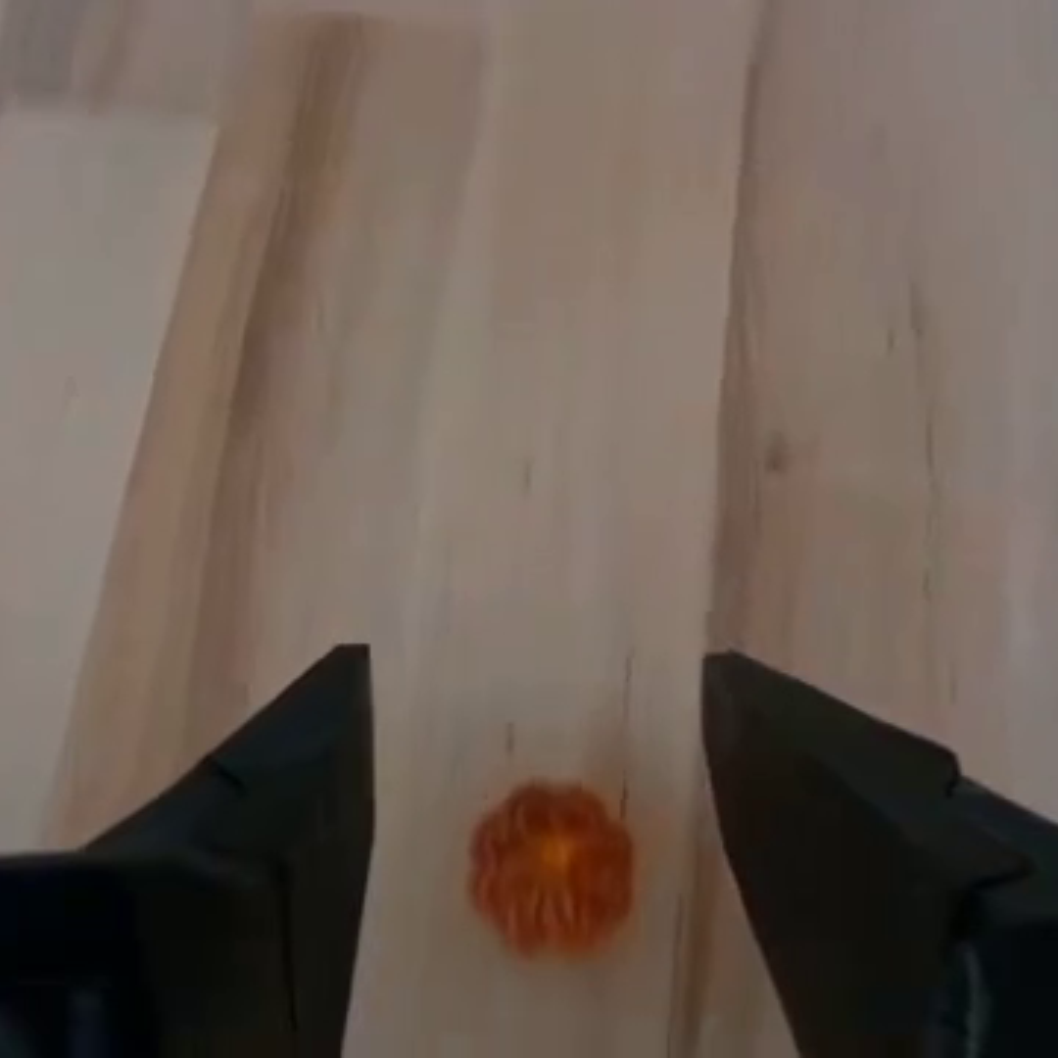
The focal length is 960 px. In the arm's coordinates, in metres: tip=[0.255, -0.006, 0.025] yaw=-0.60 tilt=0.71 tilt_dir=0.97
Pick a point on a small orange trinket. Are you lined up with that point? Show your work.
Small orange trinket: at (553, 862)
Spot straight below the gripper: (563, 747)
Offset right in the image ≈ -0.002 m
Offset up in the image ≈ -0.017 m
Image right, in the arm's axes = (cos(yaw), sin(yaw)) = (cos(-0.60), sin(-0.60)) = (0.825, -0.565)
Image up, in the arm's axes = (-sin(yaw), cos(yaw)) = (0.565, 0.825)
Move = offset right × image right + offset up × image up = -0.002 × (0.825, -0.565) + (-0.017) × (0.565, 0.825) = (-0.011, -0.013) m
New position = tip + move = (0.255, -0.006) + (-0.011, -0.013) = (0.244, -0.019) m
Distance to move = √((-0.011)² + (-0.013)²) = 0.017 m
Lined up (within 0.02 m)? 0.017 < 0.02, so yes
